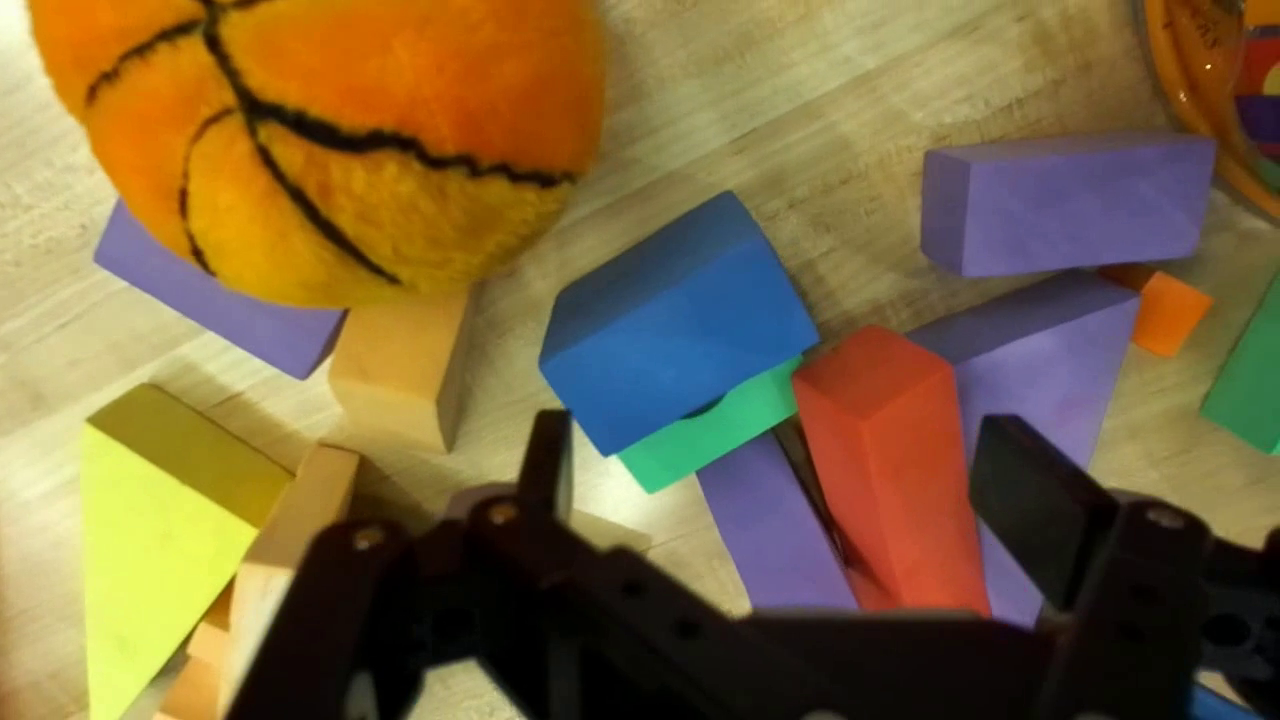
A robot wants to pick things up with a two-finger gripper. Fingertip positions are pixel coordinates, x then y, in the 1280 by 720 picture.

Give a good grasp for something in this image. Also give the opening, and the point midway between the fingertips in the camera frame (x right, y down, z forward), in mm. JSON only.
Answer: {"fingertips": [[631, 197], [658, 452]], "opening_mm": 87, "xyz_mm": [2, -9, 236]}

